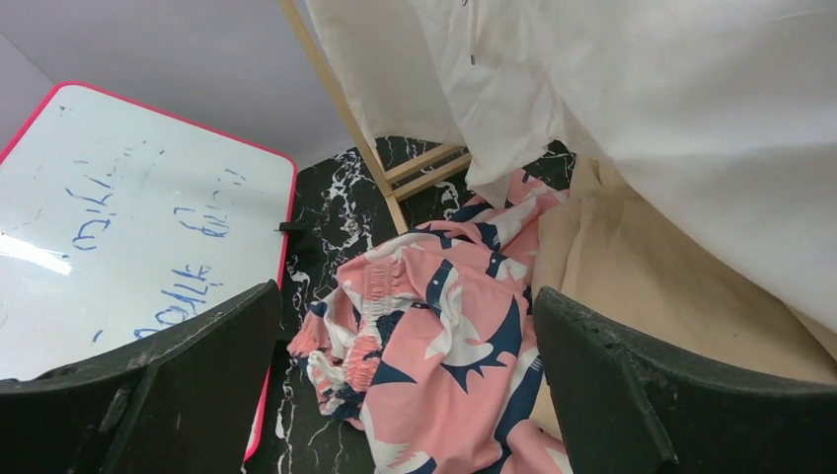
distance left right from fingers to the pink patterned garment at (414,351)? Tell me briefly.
0.5 cm right.

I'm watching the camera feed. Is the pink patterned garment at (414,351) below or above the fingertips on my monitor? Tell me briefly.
The pink patterned garment at (414,351) appears below the fingertips in the photo.

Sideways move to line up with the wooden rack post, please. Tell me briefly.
Just about 2.6 cm left.

